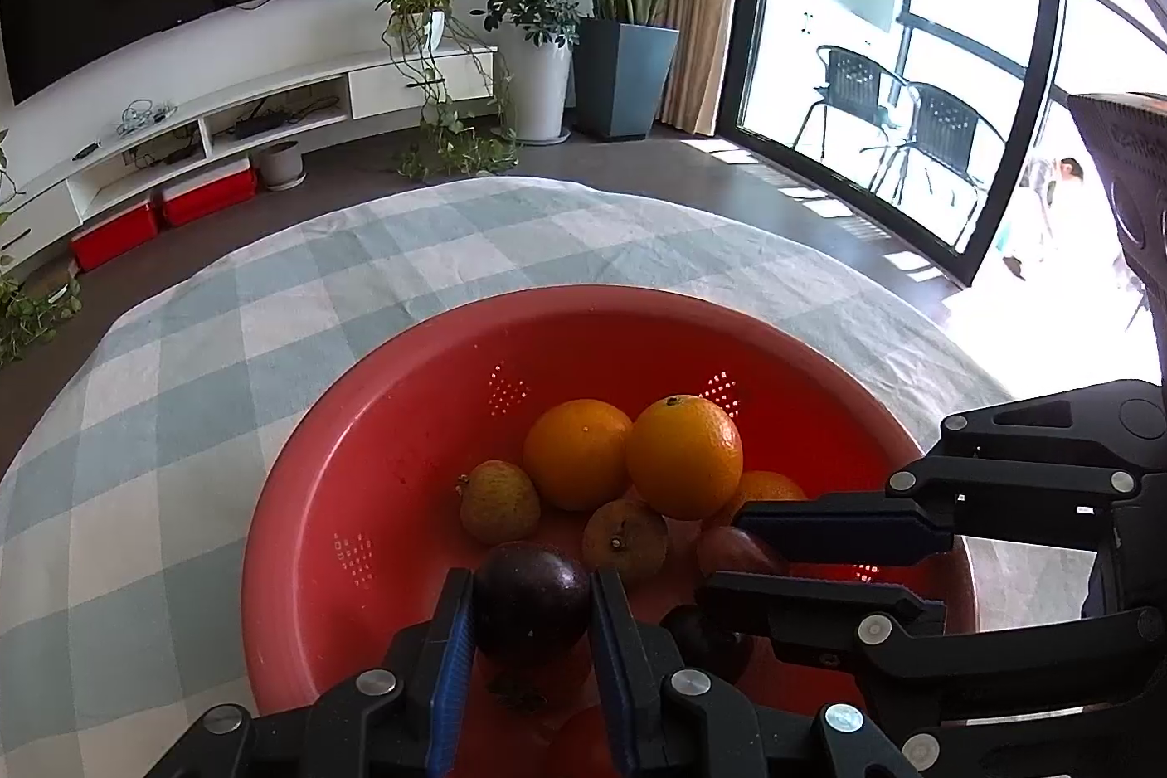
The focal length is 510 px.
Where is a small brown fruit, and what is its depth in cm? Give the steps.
Location: (502, 501)
Edge pixels: (458, 511), (538, 492)
Apparent size = √((538 − 458)² + (511 − 492)²) = 82 px
True size ≈ 2.6 cm
Depth = focal length × true size ÷ apparent size = 510 × 2.6 ÷ 82 = 16.2 cm
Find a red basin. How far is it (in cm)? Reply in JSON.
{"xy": [348, 505], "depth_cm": 13.5}
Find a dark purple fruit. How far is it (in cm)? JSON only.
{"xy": [531, 600], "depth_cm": 10.5}
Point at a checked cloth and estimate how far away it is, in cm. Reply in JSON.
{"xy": [158, 389], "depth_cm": 21.8}
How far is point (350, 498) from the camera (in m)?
0.136
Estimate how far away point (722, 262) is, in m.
0.309
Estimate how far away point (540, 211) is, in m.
0.340
